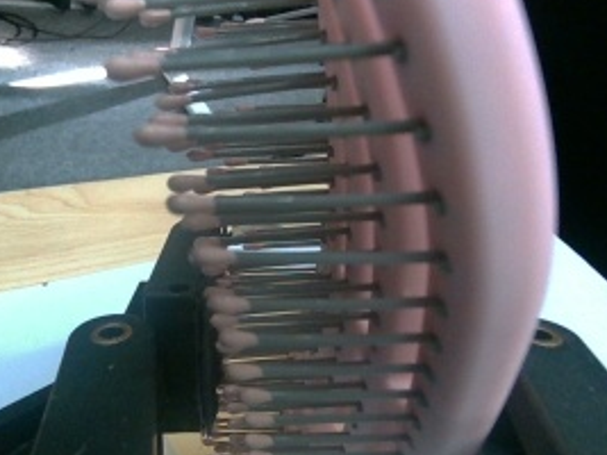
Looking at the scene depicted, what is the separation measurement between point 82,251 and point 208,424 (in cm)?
23.7

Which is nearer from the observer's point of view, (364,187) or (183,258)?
(364,187)

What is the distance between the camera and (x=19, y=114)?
1292 mm

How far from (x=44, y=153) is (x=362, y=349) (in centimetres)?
135.3

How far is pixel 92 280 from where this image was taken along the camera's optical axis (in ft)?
0.830

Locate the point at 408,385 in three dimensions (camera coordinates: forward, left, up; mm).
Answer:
(67, -14, -21)

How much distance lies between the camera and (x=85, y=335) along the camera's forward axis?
7.1cm

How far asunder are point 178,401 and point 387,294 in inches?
1.68

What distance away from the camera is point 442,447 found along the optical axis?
0.070m

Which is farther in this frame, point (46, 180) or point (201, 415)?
point (46, 180)

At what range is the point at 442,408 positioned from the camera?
0.066 m

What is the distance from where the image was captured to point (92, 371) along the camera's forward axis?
2.50 inches

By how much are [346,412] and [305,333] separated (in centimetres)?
1.3

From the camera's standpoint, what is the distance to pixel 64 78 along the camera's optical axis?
1.480 meters

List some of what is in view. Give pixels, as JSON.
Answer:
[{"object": "bristles", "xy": [303, 249]}]

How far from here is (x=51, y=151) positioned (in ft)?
4.053

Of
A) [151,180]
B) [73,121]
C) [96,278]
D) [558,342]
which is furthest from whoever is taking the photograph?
[73,121]

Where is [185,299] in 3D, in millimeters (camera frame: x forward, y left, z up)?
(80, 20, -12)
